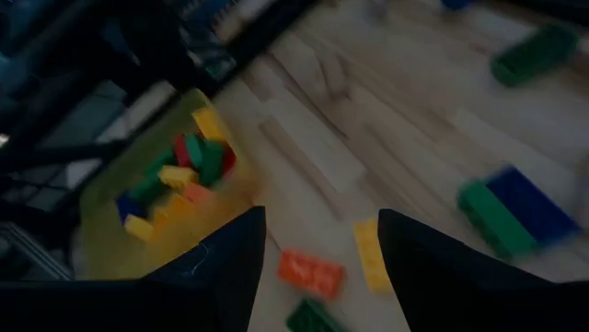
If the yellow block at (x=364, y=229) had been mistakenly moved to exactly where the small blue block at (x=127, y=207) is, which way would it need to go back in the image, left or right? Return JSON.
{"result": "right"}
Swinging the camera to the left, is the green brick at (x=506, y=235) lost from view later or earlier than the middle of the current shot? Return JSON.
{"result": "earlier"}
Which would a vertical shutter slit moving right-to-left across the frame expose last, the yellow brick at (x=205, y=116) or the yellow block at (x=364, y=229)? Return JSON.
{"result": "the yellow brick"}
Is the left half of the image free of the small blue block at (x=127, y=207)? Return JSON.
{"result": "no"}
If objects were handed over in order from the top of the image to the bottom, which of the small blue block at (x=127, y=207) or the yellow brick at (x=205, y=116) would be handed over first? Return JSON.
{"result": "the yellow brick"}
